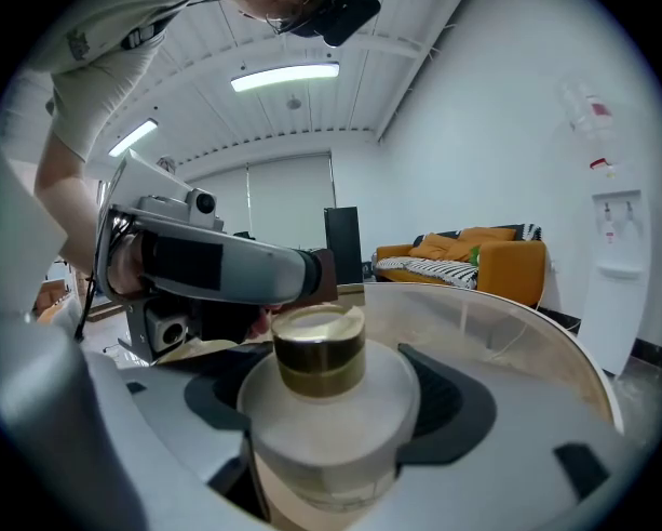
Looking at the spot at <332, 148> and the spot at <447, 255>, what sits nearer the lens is the spot at <447, 255>.
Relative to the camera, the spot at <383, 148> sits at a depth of 2.92 m.
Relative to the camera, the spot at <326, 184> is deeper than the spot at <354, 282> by 1.15 m.
